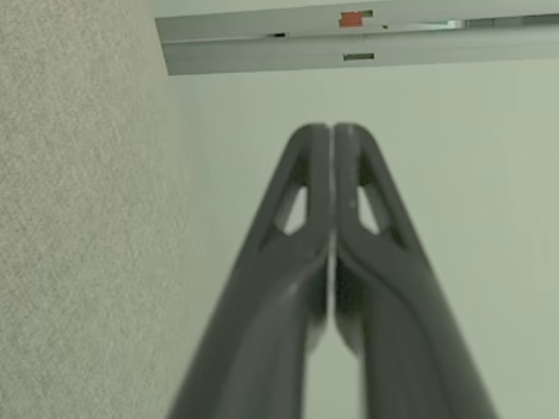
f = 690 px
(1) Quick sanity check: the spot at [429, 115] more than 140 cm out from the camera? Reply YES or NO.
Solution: NO
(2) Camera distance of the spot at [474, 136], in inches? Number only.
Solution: 32.6
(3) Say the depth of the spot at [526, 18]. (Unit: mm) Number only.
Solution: 733
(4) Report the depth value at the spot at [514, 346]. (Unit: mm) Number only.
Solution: 1052
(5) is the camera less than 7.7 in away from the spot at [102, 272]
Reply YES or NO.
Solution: NO
